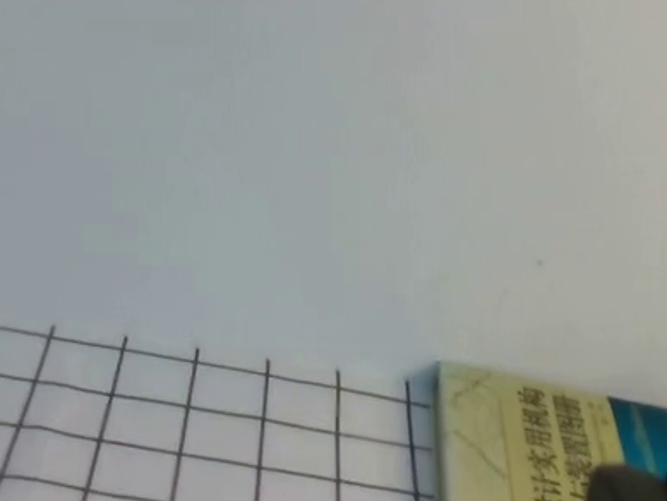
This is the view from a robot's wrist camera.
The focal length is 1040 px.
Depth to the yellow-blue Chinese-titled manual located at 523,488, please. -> Its depth is about 24.3 inches.
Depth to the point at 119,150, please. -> 23.6 inches.
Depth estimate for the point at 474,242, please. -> About 25.3 inches from the camera.
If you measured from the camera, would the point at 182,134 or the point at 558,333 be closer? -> The point at 182,134 is closer.
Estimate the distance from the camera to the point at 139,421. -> The point at 139,421 sits about 24.3 inches away.
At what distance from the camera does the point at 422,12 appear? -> I'd say 21.8 inches.
